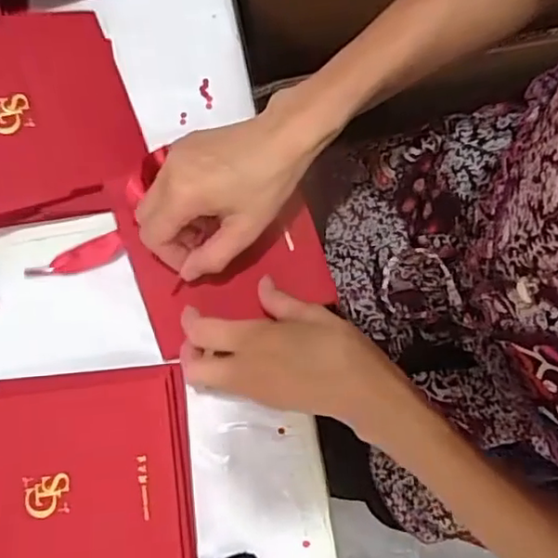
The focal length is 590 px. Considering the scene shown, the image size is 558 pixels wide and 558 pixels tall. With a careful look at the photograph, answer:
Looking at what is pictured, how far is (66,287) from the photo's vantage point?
446 millimetres

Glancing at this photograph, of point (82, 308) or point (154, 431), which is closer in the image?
point (154, 431)

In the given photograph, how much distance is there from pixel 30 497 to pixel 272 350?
0.196 meters

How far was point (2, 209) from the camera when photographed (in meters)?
0.420

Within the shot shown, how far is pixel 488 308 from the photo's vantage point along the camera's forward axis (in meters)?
0.326

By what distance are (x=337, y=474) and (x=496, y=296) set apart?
32.7cm

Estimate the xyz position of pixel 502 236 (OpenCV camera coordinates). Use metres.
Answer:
(0.118, -0.021, 0.320)

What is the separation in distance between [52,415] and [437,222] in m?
0.321

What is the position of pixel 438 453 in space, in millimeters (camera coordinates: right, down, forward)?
(93, 104, 347)

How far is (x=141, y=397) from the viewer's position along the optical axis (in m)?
0.398

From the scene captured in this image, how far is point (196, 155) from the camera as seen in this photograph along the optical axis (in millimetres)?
377

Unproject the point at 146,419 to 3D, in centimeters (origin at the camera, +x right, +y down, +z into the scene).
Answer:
(-9.1, 9.7, 39.7)

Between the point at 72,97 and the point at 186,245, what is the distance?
0.493 feet

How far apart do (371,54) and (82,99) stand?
0.723ft

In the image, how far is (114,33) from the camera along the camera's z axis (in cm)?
48.7

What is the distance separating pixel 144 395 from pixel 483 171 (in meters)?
0.304

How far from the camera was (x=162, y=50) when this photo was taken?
1.597 ft

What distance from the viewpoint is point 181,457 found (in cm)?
39.8

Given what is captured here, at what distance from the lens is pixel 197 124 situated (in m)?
0.472
